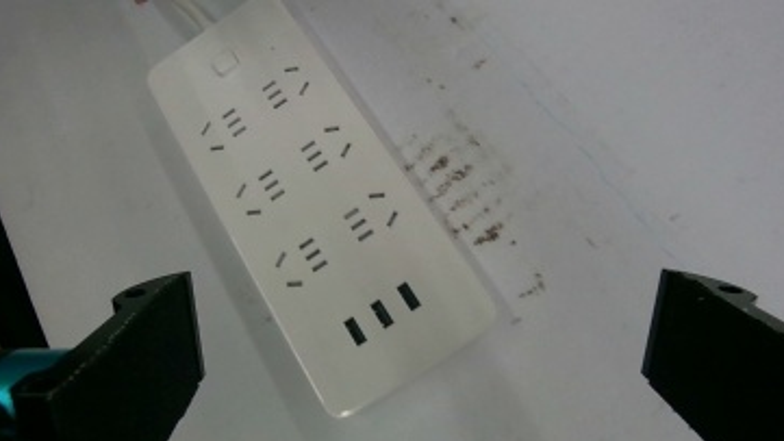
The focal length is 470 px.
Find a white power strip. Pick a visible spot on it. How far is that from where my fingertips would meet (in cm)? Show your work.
Where the fingertips would meet: at (408, 287), depth ≈ 11.2 cm
White power strip: at (376, 296), depth ≈ 20.7 cm
Ahead = object depth − fingertip depth = 20.7 − 11.2 = 9.5 cm
Right of the fingertips ≈ -0.6 cm
Down from the fingertips ≈ 0.9 cm
Straight-line distance = √(ahead² + right² + down²) = √(9.5² + (-0.6)² + 0.9²) = 9.6 cm
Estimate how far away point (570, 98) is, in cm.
23.9
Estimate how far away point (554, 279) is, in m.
0.22
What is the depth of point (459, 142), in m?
0.25
